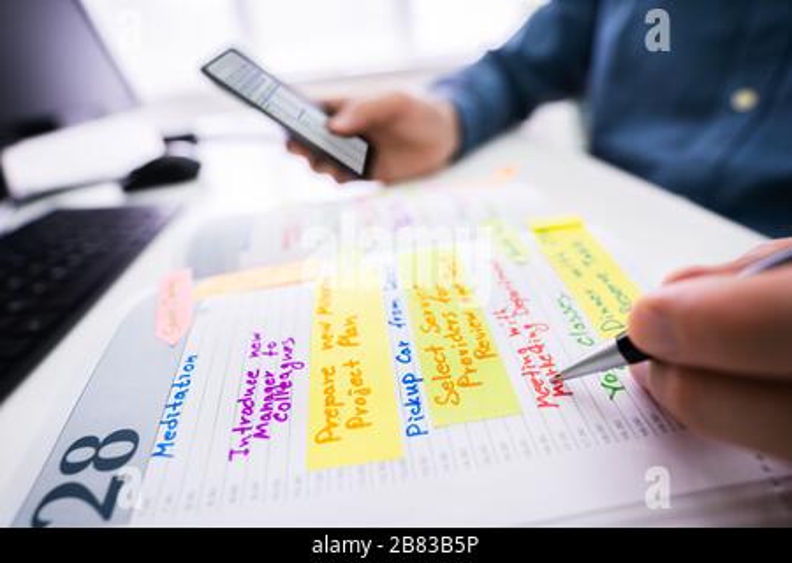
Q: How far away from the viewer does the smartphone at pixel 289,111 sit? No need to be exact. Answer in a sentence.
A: The smartphone at pixel 289,111 sits about 48 centimetres away.
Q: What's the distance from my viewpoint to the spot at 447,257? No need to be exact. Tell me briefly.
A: Looks like 42 centimetres.
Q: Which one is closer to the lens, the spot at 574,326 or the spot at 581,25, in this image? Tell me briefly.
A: Closer: the spot at 574,326
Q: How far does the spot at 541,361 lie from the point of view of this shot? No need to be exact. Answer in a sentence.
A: The spot at 541,361 sits about 33 centimetres away.
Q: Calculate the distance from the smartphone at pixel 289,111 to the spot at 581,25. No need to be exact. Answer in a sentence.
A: The distance is about 35 centimetres.
